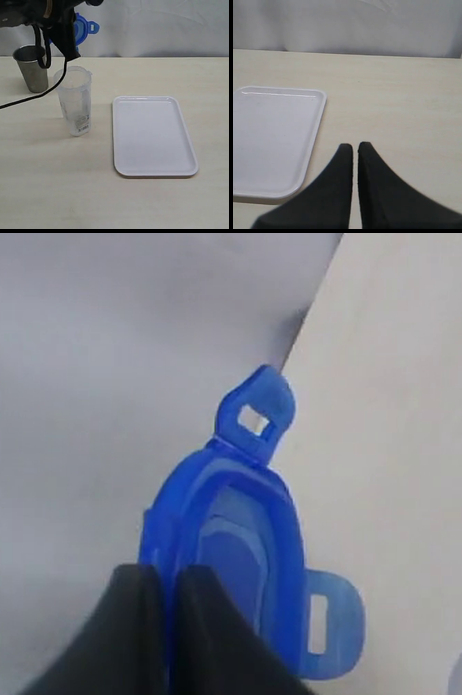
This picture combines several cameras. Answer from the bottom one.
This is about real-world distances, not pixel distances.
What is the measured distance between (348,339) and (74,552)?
248 mm

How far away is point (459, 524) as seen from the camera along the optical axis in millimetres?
401

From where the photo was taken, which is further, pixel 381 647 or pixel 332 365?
pixel 332 365

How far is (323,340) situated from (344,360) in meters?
0.028

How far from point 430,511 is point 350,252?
0.690ft

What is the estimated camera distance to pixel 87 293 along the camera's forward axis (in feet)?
1.382

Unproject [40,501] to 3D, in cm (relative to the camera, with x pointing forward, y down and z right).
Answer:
(44.6, 2.5, -12.8)

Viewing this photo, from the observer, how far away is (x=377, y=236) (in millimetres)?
498

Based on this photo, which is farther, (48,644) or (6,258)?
(48,644)

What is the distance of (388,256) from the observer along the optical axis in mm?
487

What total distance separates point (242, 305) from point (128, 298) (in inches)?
3.74

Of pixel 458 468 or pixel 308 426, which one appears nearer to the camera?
pixel 458 468

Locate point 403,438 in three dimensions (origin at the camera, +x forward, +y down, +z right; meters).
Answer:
(0.441, -0.016, 0.109)

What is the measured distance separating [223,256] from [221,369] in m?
0.081

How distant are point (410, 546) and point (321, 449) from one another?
0.101m

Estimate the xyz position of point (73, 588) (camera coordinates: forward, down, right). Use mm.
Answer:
(485, 91, -115)

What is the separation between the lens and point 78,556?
47.9 cm

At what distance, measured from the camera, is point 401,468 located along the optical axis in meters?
0.437

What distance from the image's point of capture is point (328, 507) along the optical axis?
47.0 cm

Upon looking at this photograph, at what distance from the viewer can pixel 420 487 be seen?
1.394 ft

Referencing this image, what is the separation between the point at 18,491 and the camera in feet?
1.423
